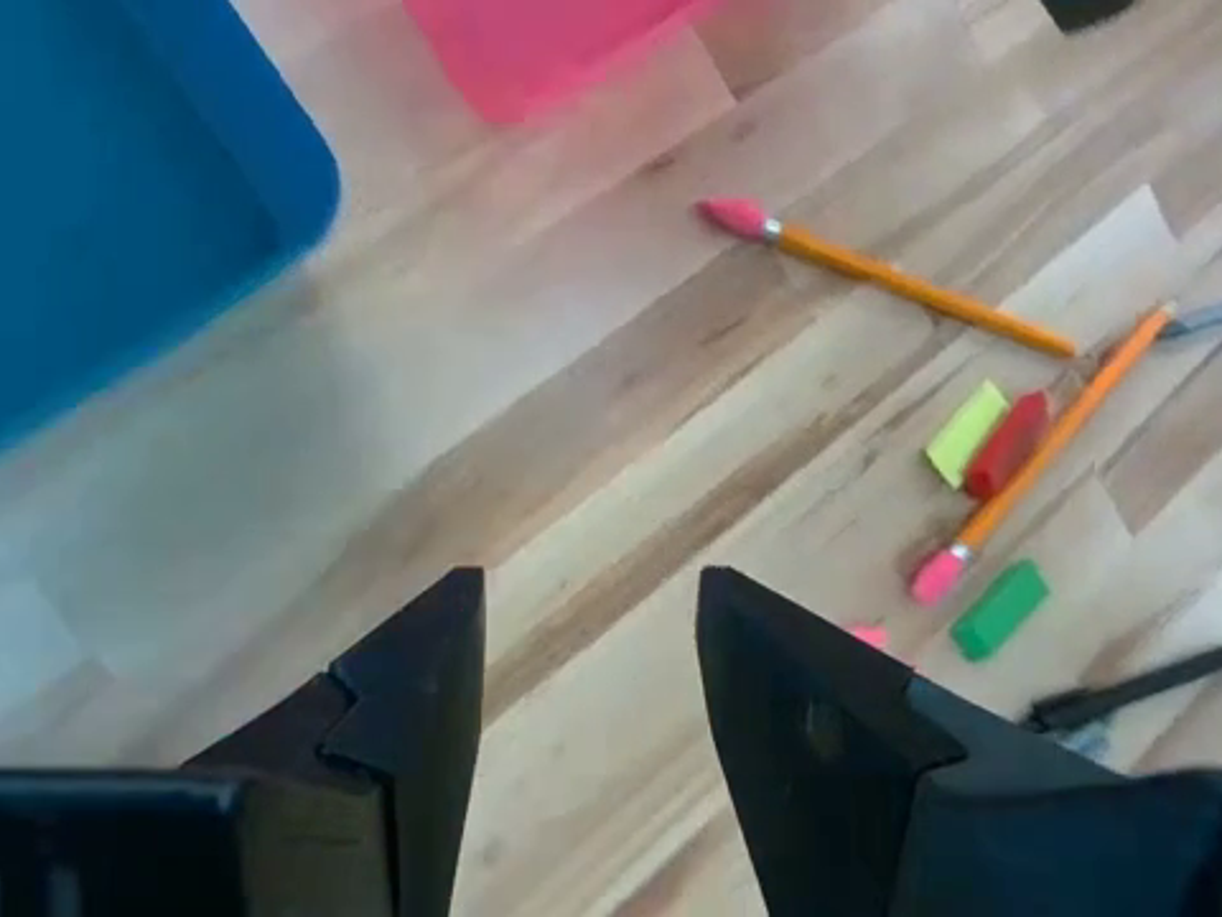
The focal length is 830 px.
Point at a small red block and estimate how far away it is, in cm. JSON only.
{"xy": [1014, 441], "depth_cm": 34.4}
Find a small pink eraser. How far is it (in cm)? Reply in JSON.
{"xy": [935, 582], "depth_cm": 33.7}
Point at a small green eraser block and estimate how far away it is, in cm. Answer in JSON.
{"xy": [1019, 589], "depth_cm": 35.7}
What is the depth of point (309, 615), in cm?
27.2
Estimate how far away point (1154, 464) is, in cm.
38.7
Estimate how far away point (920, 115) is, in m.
0.344
